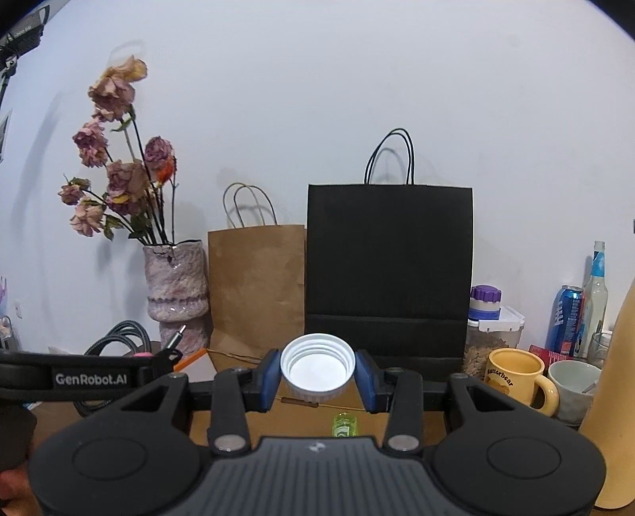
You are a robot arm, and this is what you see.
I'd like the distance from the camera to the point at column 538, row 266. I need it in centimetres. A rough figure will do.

The distance between the lens and the point at column 538, row 266 is 48 cm.

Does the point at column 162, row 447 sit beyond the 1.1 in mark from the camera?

Yes.

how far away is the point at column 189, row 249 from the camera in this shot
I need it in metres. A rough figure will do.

The z-distance from the camera to the point at column 189, row 249 is 0.51 m.

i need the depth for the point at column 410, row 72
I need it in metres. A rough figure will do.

In this image, the depth of the point at column 410, row 72 is roughly 0.45 m.

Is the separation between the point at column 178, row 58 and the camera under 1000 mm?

Yes.

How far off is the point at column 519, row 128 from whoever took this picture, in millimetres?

In camera coordinates, the point at column 519, row 128 has a depth of 424 mm.

